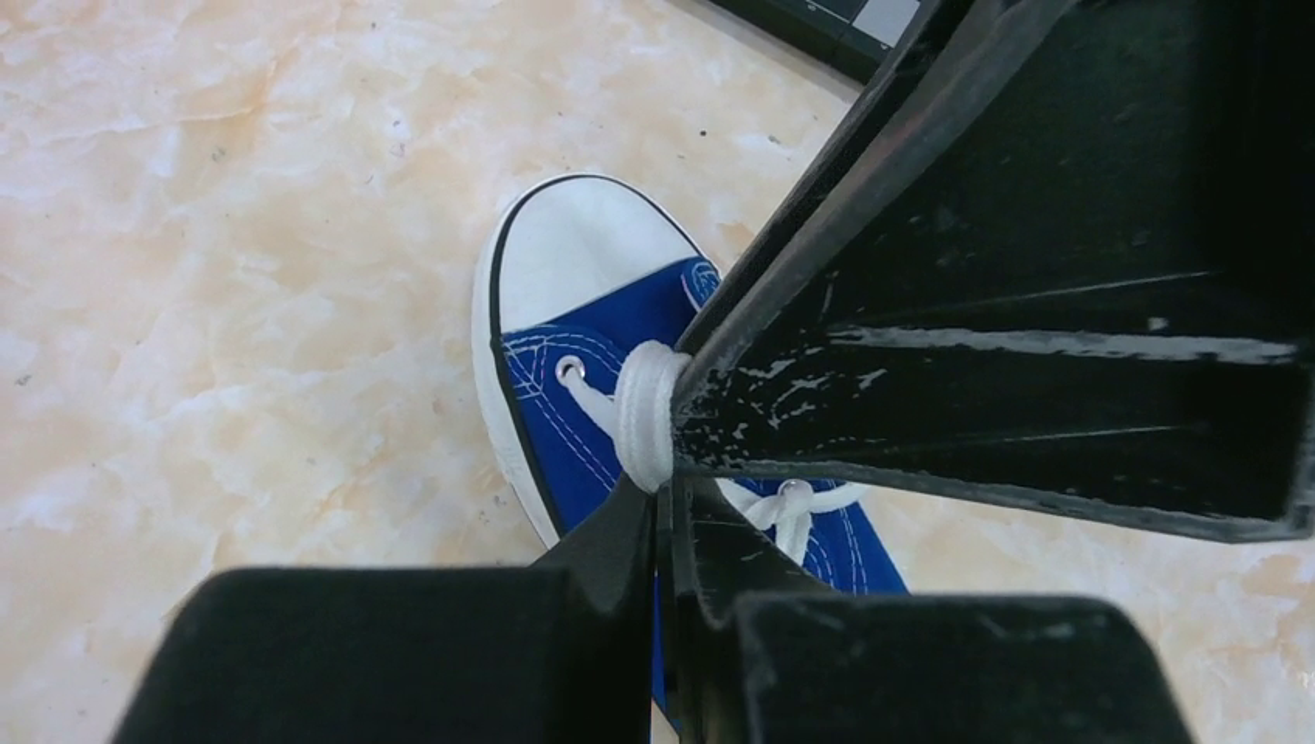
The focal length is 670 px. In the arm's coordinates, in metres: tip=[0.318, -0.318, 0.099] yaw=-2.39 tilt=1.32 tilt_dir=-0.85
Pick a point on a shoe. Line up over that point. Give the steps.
Shoe: at (596, 279)
Going straight down, the gripper lands at: (668, 459)
Gap right in the image ≈ -0.018 m
Gap up in the image ≈ 0.069 m
Image right, in the arm's axes = (cos(yaw), sin(yaw)) = (cos(-2.39), sin(-2.39)) = (-0.731, -0.683)
Image up, in the arm's axes = (-sin(yaw), cos(yaw)) = (0.683, -0.731)
Move = gap right × image right + gap up × image up = -0.018 × (-0.731, -0.683) + 0.069 × (0.683, -0.731) = (0.060, -0.038) m
Target = tip + move = (0.318, -0.318) + (0.060, -0.038) = (0.378, -0.356) m
Distance to move = √(0.060² + (-0.038)²) = 0.071 m
Lined up to begin with (within 0.02 m)? 0.071 ≥ 0.02, so no
